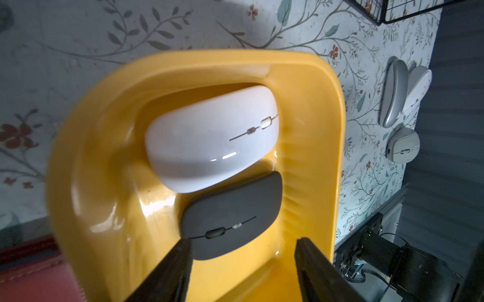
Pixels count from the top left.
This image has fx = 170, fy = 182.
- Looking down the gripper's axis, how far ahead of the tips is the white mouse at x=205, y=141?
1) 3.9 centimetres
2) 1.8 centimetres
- 1
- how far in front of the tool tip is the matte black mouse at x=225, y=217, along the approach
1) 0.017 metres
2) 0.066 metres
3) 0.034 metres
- 3
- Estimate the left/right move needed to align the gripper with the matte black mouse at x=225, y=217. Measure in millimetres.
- Left 12 millimetres.
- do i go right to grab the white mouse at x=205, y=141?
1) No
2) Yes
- 1
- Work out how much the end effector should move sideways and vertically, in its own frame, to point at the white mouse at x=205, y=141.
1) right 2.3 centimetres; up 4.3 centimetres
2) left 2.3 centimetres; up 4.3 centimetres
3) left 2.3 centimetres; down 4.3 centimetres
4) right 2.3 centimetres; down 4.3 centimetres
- 2
